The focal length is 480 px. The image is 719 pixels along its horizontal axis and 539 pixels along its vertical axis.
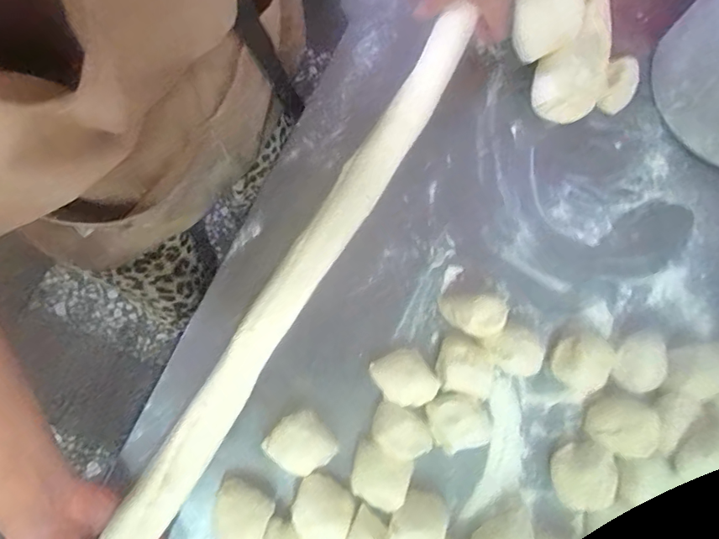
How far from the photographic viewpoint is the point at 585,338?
435mm

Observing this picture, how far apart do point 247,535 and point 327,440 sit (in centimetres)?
10.0

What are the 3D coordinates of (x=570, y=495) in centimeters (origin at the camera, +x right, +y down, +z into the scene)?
(17.9, 19.2, 40.6)

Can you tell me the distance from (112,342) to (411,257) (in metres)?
1.031

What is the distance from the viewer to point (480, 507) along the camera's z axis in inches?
16.57

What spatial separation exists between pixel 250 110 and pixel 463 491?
0.401 metres

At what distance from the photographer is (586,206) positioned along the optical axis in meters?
0.490

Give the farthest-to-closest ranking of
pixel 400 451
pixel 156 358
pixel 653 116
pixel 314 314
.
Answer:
pixel 156 358 > pixel 653 116 > pixel 314 314 > pixel 400 451

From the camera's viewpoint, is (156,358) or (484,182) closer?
(484,182)

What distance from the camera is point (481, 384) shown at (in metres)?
0.420

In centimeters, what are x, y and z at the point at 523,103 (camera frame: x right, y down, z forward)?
(17.4, -17.6, 50.8)

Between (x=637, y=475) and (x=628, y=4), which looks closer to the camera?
(x=637, y=475)

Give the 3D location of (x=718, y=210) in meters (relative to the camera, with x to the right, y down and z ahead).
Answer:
(0.372, -0.061, 0.496)

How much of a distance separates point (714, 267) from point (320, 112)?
428mm

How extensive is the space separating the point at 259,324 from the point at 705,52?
0.470 meters

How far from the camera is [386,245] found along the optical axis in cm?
47.5

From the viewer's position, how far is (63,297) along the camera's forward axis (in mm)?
1233

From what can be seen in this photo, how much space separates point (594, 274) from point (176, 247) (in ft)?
1.636

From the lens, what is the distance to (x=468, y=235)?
1.567ft

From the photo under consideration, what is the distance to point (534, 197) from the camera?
1.605 ft

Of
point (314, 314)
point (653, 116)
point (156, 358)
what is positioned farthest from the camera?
point (156, 358)

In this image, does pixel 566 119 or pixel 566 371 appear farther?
pixel 566 119

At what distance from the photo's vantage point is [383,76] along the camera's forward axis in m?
0.516
